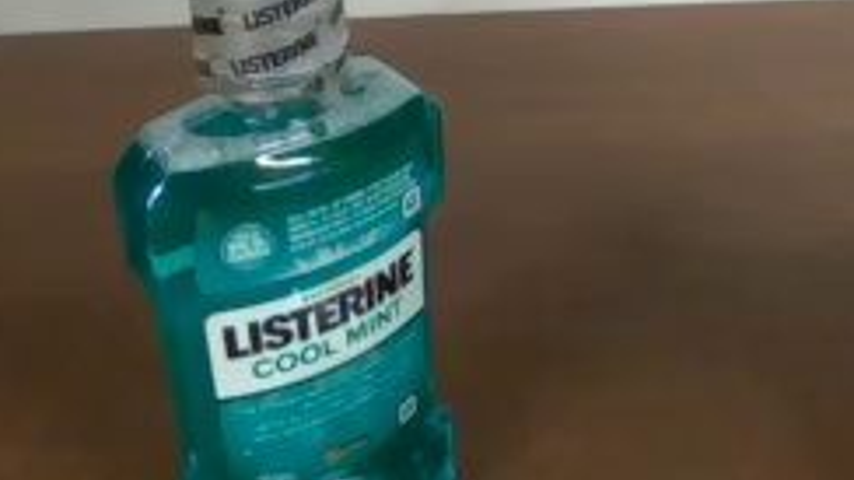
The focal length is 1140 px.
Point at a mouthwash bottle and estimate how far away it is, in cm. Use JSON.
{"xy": [278, 180], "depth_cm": 23.8}
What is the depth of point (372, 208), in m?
0.25
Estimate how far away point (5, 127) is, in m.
0.54
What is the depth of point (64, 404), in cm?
36.7
